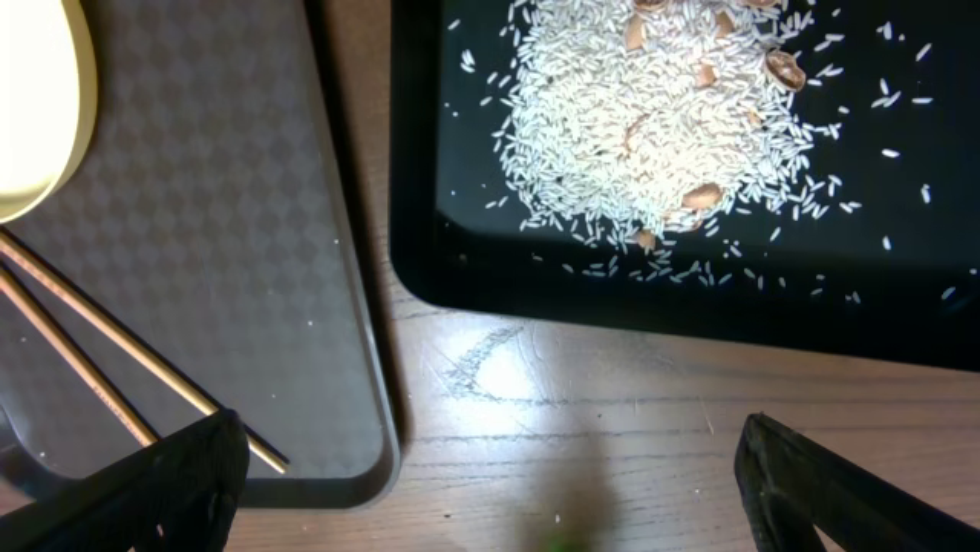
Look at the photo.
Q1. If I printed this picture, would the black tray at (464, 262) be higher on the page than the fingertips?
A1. Yes.

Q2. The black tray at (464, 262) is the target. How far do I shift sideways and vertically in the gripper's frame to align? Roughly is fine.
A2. The in-plane displacement from the gripper axis to the black tray at (464, 262) amounts to 1 centimetre to the left and 3 centimetres down.

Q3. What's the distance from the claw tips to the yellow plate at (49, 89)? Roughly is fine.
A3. I'd put it at 31 centimetres.

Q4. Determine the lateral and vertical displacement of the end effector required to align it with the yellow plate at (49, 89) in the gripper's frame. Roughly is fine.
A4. Move the gripper 23 centimetres to the left and 5 centimetres up.

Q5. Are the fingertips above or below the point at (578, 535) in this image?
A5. In the image, the fingertips are above the point at (578, 535).

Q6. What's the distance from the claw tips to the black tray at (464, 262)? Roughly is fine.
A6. I'd put it at 16 centimetres.

